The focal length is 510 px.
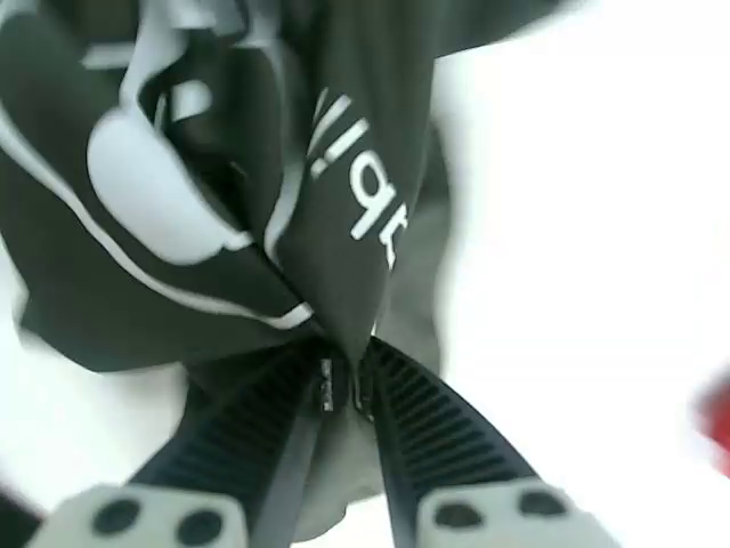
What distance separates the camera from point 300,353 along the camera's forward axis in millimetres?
122

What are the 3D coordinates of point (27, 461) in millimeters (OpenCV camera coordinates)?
(-171, 92, 252)

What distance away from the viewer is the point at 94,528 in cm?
6.9

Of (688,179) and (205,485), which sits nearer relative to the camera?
(205,485)

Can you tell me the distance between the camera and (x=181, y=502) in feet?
0.24

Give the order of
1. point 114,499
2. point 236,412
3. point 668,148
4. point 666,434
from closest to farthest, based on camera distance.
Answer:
point 114,499
point 236,412
point 668,148
point 666,434

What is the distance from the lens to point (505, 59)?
0.19m

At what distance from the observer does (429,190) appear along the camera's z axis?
20.6cm

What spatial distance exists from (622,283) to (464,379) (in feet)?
0.27

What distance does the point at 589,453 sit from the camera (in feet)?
0.83

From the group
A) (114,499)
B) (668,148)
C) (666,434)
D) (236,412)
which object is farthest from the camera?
(666,434)

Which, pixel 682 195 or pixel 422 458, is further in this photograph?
pixel 682 195

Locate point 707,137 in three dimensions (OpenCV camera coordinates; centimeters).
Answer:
(12.9, -5.3, 20.1)

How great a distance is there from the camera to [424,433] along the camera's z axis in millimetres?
96

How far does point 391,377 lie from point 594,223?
5.45 inches

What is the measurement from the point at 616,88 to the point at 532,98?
31mm

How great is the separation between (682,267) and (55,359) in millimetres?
279

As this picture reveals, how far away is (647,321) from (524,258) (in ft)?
0.21

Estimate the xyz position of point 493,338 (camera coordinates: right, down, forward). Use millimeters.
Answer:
(53, 29, 232)

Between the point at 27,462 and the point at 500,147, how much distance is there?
0.27 meters

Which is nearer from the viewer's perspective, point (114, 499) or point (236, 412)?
point (114, 499)

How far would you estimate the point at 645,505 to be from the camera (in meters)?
0.27

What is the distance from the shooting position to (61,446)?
0.25 metres
